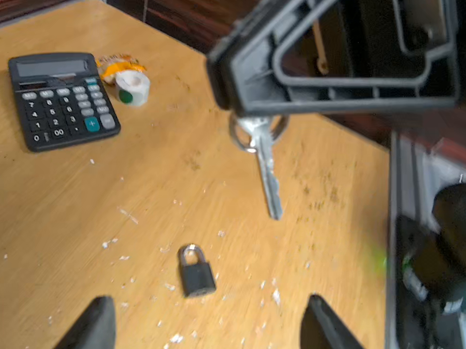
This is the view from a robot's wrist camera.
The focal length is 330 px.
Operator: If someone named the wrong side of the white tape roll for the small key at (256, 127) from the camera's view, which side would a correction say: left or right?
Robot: Right.
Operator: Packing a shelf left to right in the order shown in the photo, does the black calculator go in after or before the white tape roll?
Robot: Before.
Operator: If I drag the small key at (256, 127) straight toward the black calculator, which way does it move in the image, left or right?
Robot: Left.
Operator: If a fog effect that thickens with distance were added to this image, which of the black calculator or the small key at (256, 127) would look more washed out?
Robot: The black calculator.
